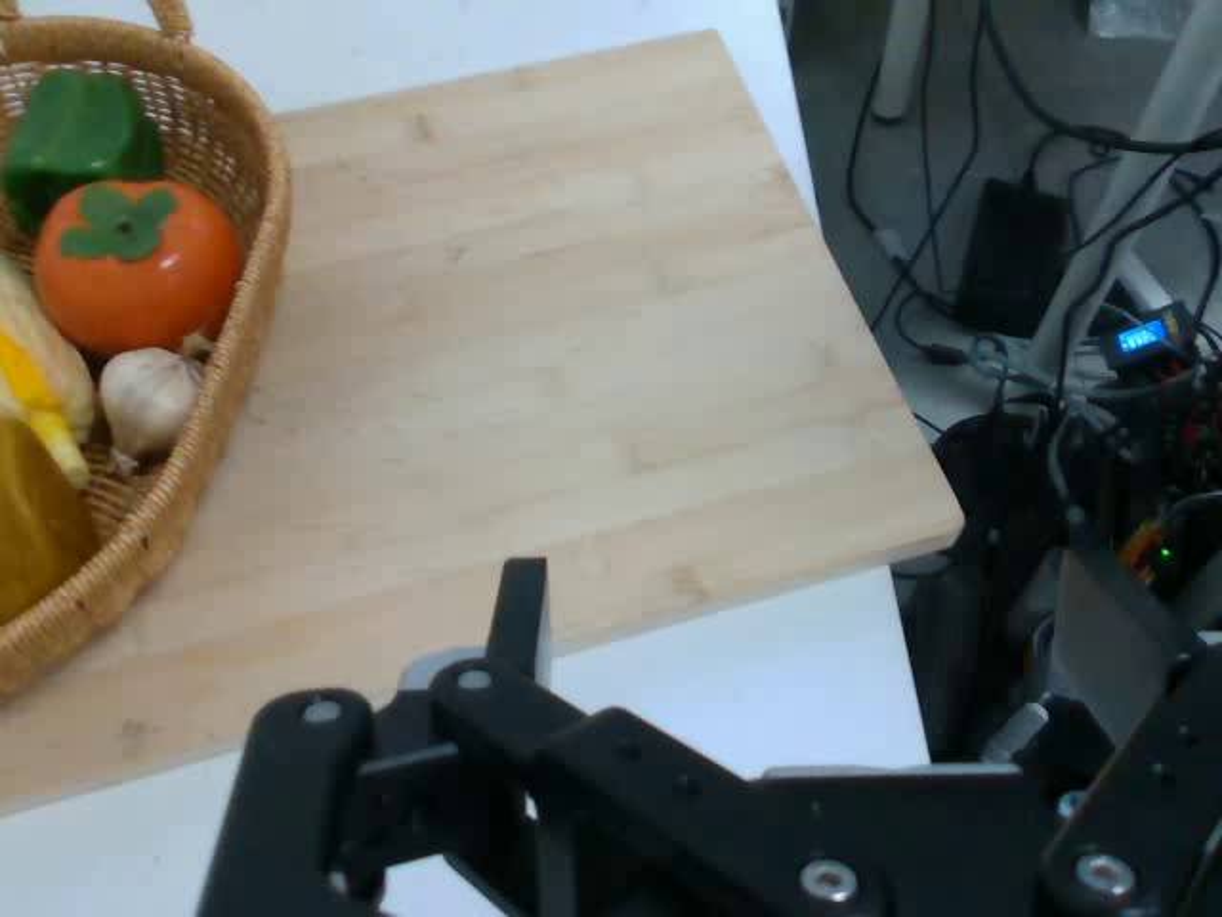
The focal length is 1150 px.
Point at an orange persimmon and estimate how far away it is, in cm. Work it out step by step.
Position in the image: (138, 258)
Edges: (135, 183), (140, 347)
Apparent span = √((140 − 135)² + (347 − 183)²) = 164 px
Real span ≈ 7.9 cm
Distance from the camera = focal length × real span ÷ apparent span = 1150 × 7.9 ÷ 164 = 55.4 cm
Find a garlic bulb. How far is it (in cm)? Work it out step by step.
Position in the image: (149, 386)
Edges: (117, 465), (163, 350)
Apparent span = √((163 − 117)² + (465 − 350)²) = 124 px
Real span ≈ 5.7 cm
Distance from the camera = focal length × real span ÷ apparent span = 1150 × 5.7 ÷ 124 = 52.9 cm
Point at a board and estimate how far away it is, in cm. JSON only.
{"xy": [569, 335], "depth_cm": 58.9}
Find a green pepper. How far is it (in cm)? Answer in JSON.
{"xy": [83, 132], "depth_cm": 56.1}
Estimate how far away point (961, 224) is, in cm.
145.0
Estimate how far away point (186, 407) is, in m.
0.51
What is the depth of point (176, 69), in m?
0.60
